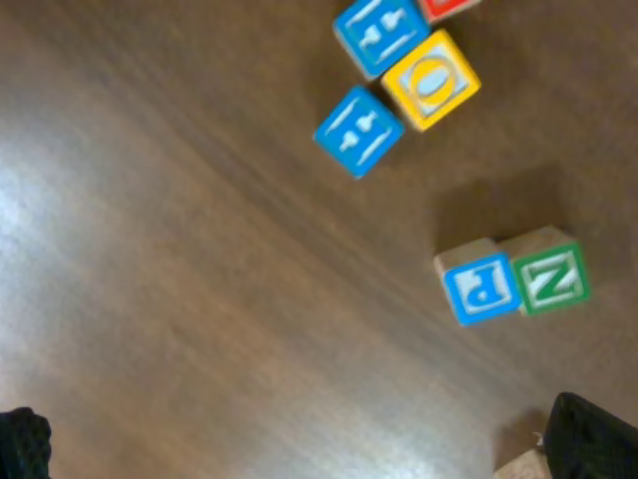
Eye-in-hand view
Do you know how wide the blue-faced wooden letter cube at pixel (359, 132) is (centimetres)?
The blue-faced wooden letter cube at pixel (359, 132) measures 3.0cm across.
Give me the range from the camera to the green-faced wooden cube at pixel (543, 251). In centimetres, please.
The green-faced wooden cube at pixel (543, 251) appears at a camera distance of 21.8cm.
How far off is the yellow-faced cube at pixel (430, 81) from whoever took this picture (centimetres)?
From where the picture was taken, the yellow-faced cube at pixel (430, 81) is about 20.4cm away.
